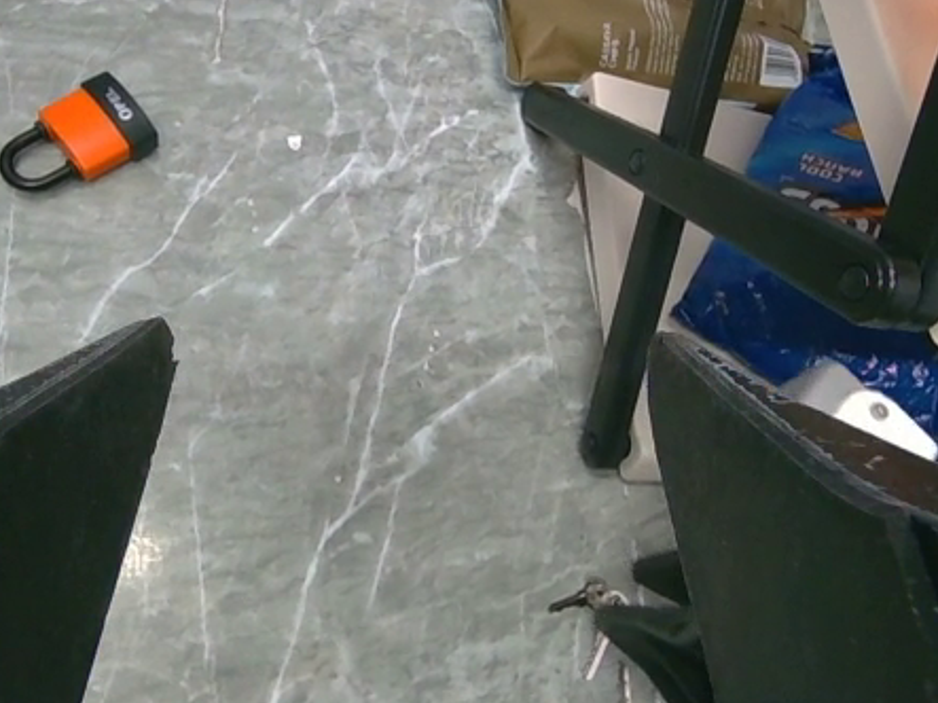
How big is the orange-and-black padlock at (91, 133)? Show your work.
True span ≈ 7.1 cm
Edge pixels: (12, 184), (137, 104)
Span in the image = sqrt((137 - 12)^2 + (184 - 104)^2) = 148 px
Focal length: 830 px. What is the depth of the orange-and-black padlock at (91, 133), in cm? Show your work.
Depth = focal length * true span / span in the image = 830 * 7.1 / 148 = 39.8 cm
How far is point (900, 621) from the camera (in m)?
0.067
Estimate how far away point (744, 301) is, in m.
0.463
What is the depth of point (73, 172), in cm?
41.2
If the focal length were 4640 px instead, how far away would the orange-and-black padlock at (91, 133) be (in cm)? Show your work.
Depth = focal length * true span / span in the image = 4640 * 7.1 / 148 = 222.6 cm
